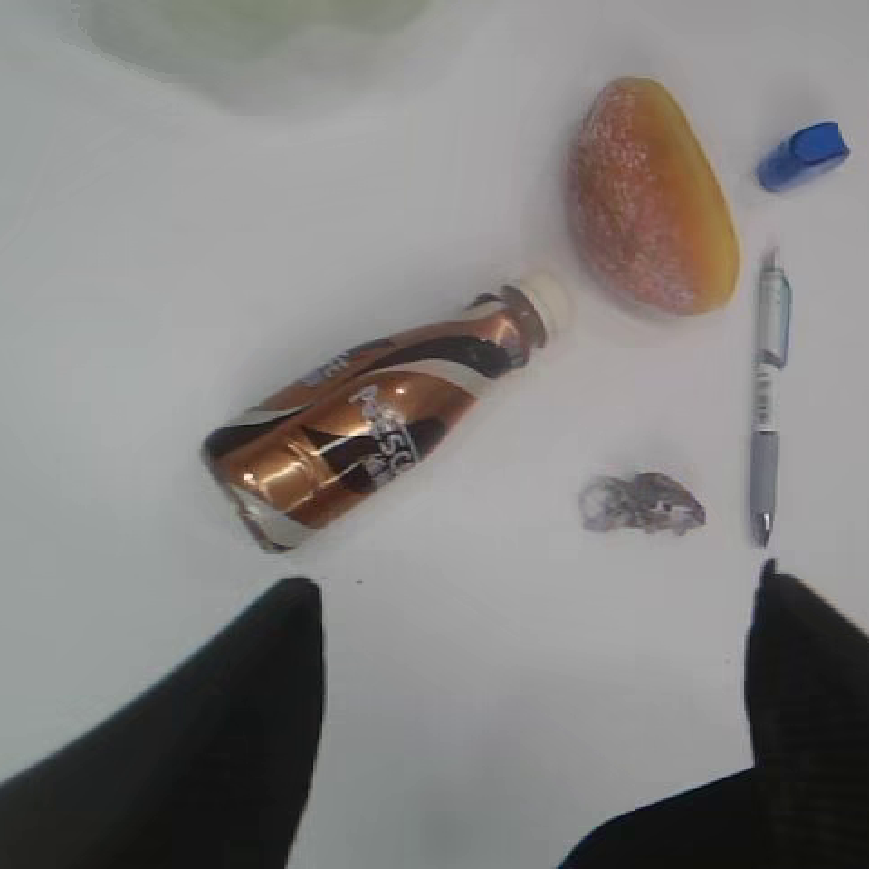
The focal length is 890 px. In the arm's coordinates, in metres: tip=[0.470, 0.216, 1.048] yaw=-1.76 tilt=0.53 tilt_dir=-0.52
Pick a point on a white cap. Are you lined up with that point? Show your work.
White cap: at (553, 306)
Spot straight below the gripper: (404, 558)
Offset right in the image ≈ 0.060 m
Offset up in the image ≈ 0.111 m
Image right, in the arm's axes = (cos(yaw), sin(yaw)) = (cos(-1.76), sin(-1.76)) = (-0.188, -0.982)
Image up, in the arm's axes = (-sin(yaw), cos(yaw)) = (0.982, -0.188)
Move = offset right · image right + offset up · image up = 0.060 · (-0.188, -0.982) + 0.111 · (0.982, -0.188) = (0.098, -0.080) m
Target = tip + move = (0.470, 0.216) + (0.098, -0.080) = (0.568, 0.136) m
Length of the move = √(0.098² + (-0.080)²) = 0.127 m
Lined up (within 0.02 m)? 0.127 ≥ 0.02, so no
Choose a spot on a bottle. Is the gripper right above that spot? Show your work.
Bottle: at (308, 453)
Spot straight below the gripper: (404, 558)
Offset right in the image ≈ -0.041 m
Offset up in the image ≈ 0.042 m
Image right, in the arm's axes = (cos(yaw), sin(yaw)) = (cos(-1.76), sin(-1.76)) = (-0.188, -0.982)
Image up, in the arm's axes = (-sin(yaw), cos(yaw)) = (0.982, -0.188)
Move = offset right · image right + offset up · image up = -0.041 · (-0.188, -0.982) + 0.042 · (0.982, -0.188) = (0.049, 0.032) m
Target = tip + move = (0.470, 0.216) + (0.049, 0.032) = (0.519, 0.248) m
Length of the move = √(0.049² + 0.032²) = 0.059 m
Lined up (within 0.02 m)? 0.059 ≥ 0.02, so no
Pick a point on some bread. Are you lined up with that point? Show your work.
Bread: at (654, 230)
Spot straight below the gripper: (404, 558)
Offset right in the image ≈ 0.100 m
Offset up in the image ≈ 0.142 m
Image right, in the arm's axes = (cos(yaw), sin(yaw)) = (cos(-1.76), sin(-1.76)) = (-0.188, -0.982)
Image up, in the arm's axes = (-sin(yaw), cos(yaw)) = (0.982, -0.188)
Move = offset right · image right + offset up · image up = 0.100 · (-0.188, -0.982) + 0.142 · (0.982, -0.188) = (0.121, -0.125) m
Target = tip + move = (0.470, 0.216) + (0.121, -0.125) = (0.591, 0.091) m
Length of the move = √(0.121² + (-0.125)²) = 0.174 m
Lined up (within 0.02 m)? 0.174 ≥ 0.02, so no
